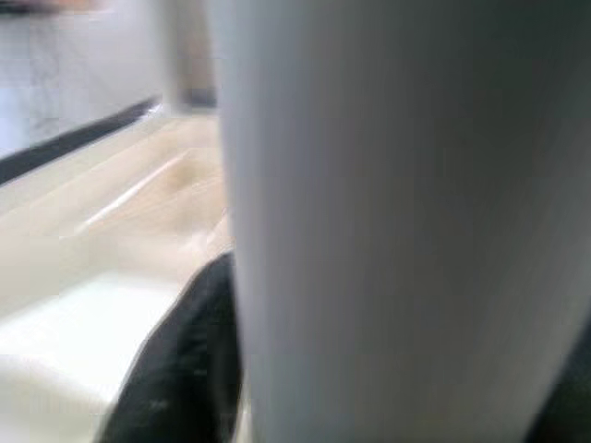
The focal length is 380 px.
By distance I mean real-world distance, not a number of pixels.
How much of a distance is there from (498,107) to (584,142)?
12 mm

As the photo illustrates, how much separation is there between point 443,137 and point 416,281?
1.9cm

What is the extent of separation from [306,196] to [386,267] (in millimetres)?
14

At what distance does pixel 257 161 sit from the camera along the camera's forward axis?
0.168 feet

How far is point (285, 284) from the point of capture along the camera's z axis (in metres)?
0.057

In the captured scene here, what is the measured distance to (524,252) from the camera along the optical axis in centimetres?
4.8

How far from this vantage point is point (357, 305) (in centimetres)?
5.4

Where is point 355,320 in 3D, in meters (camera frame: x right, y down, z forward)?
(0.009, 0.015, 0.055)

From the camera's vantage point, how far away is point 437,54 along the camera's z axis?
0.038 m

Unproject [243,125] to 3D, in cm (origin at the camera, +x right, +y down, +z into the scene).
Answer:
(-0.7, -1.3, 5.1)

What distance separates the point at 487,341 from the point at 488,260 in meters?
0.015

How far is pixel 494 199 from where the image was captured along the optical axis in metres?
0.044

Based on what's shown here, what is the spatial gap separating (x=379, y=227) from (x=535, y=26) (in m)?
0.026

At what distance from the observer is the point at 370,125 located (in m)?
0.042

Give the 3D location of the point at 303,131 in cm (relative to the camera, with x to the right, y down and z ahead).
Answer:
(0.1, -1.1, 4.6)

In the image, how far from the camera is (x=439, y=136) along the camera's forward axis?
0.042 meters

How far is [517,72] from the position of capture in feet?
0.127
